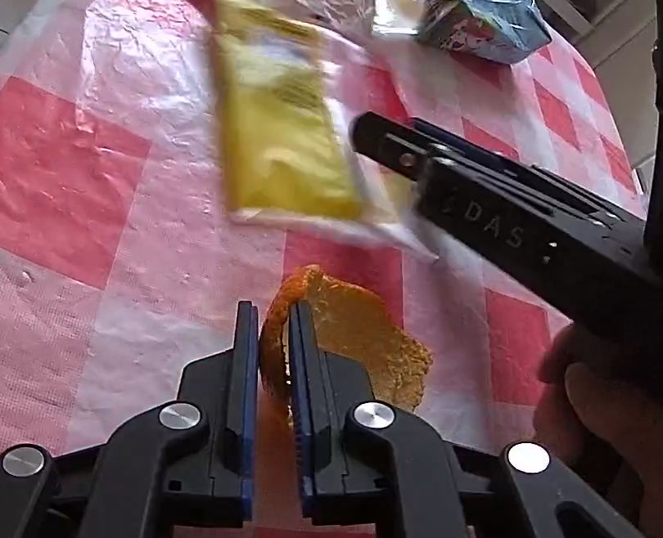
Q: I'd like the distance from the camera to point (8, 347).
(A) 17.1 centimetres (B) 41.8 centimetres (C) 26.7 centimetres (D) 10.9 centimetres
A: D
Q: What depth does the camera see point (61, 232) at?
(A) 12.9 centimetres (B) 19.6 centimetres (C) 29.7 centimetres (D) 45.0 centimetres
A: A
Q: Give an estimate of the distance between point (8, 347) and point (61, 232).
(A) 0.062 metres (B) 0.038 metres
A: B
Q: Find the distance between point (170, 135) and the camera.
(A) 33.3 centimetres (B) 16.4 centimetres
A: B
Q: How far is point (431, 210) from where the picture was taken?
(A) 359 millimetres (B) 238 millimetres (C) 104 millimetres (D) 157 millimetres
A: D
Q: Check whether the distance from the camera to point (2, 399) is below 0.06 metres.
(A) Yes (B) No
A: B
